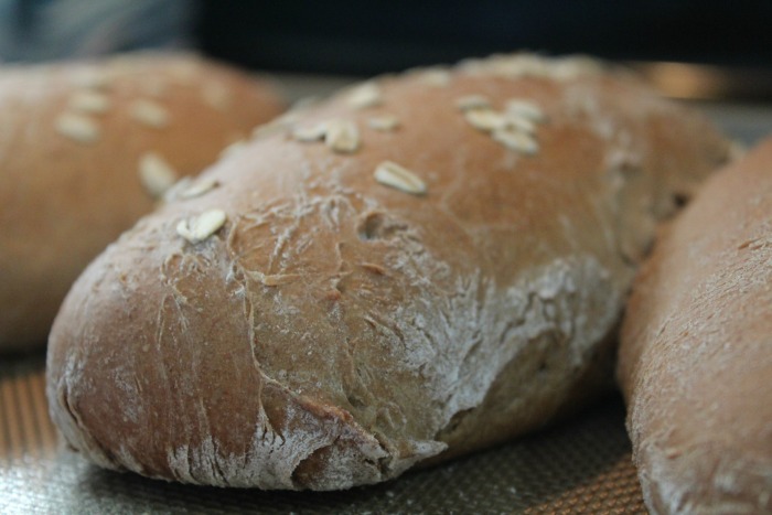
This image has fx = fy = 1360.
Operator: Tell me the distance from the viewpoint to the spot at [732, 310]. In meters, please.
Robot: Around 0.288 m.
Operator: What distance is the bread loaf at pixel [378, 280] from the camera at in meters?
Robot: It's 0.312 m away.
Operator: Check whether the spot at [484, 261] lies at a greater depth than the spot at [57, 276].
Robot: no
Operator: What's the spatial distance between the spot at [235, 270] and the bread loaf at pixel [378, 280] in meters?
Robot: They're about 0.033 m apart.
Operator: depth from camera for the spot at [235, 270]
In meters, please.
Robot: Roughly 0.309 m from the viewpoint.
